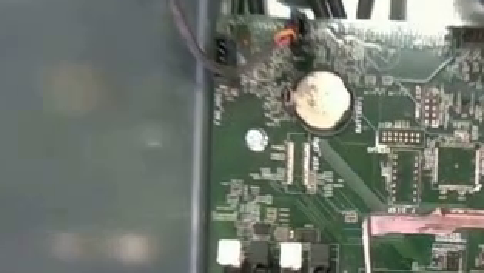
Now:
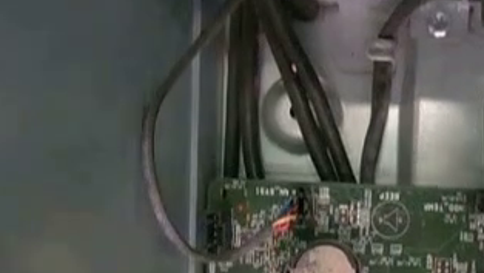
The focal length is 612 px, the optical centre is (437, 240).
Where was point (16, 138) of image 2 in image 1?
out of view
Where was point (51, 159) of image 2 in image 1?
out of view
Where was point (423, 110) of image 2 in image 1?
out of view
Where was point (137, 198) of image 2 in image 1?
out of view
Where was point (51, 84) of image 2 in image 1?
out of view
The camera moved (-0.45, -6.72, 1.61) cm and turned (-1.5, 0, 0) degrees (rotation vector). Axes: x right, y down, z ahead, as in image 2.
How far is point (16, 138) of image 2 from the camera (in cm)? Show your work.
Same point in image 1: out of view, so can't triangulate
Estimated depth ≈ 10.9 cm
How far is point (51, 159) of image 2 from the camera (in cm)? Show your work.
Same point in image 1: out of view, so can't triangulate
Estimated depth ≈ 12.1 cm
